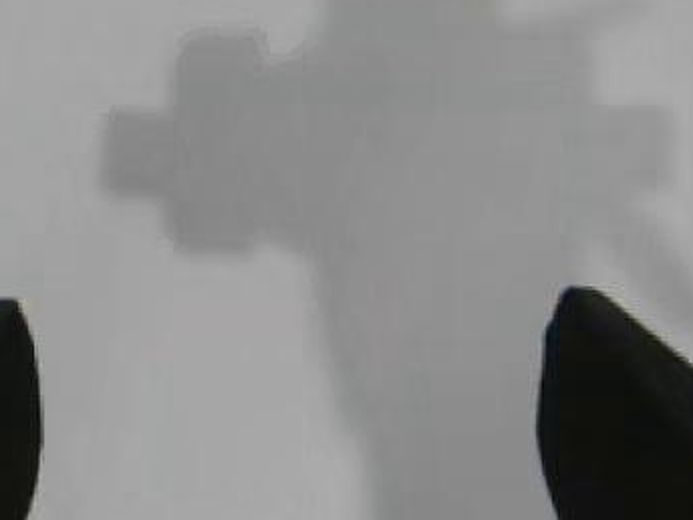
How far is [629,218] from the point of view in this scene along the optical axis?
0.772 feet

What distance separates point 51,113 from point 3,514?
0.132 meters

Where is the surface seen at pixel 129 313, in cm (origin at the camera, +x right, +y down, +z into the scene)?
(-5.0, 1.2, 23.0)

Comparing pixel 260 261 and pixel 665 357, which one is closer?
pixel 665 357

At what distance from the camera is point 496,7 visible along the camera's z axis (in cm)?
22.5

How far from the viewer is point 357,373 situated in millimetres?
236

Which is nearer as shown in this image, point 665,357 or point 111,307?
point 665,357

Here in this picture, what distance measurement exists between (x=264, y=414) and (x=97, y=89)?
3.34 inches

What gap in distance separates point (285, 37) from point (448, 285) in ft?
0.227

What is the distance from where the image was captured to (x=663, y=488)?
9.2cm

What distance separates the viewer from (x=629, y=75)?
0.230m

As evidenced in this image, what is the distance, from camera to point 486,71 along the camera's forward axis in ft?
0.745

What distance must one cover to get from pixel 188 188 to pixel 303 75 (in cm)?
3.7

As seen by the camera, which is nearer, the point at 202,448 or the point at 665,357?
the point at 665,357

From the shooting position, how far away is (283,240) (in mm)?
230

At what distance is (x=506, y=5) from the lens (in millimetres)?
225

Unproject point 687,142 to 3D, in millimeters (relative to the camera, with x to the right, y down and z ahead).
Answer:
(80, -28, 233)

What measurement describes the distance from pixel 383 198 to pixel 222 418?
0.210 feet

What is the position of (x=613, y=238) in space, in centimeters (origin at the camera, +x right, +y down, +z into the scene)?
(6.3, -0.5, 23.6)

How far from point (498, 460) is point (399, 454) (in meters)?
0.024

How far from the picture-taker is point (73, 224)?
225 mm
